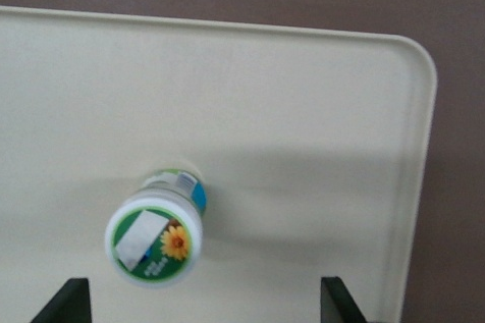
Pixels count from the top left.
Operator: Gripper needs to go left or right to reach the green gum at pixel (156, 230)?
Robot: Left
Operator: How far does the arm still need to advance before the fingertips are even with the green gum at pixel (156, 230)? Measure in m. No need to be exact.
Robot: 0.05 m
